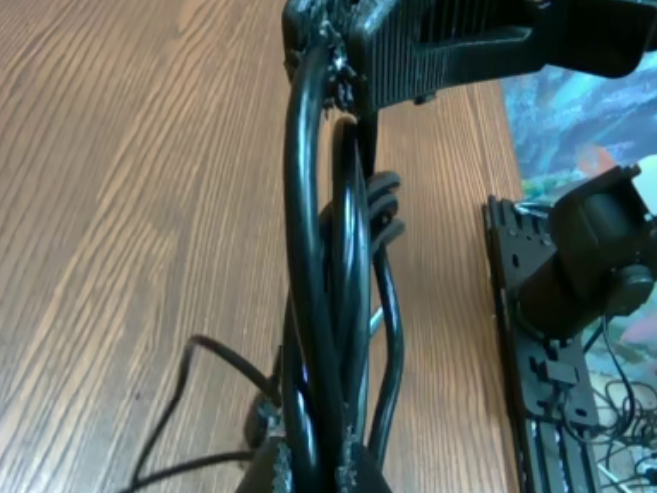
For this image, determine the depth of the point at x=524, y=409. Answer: 43.4 centimeters
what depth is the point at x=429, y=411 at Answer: 43.5 centimeters
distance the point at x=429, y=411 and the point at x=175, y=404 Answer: 19.4 centimeters
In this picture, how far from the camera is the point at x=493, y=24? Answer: 12.4 centimeters
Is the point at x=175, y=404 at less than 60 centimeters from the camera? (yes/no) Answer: Yes
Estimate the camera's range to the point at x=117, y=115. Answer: 52.8 centimeters
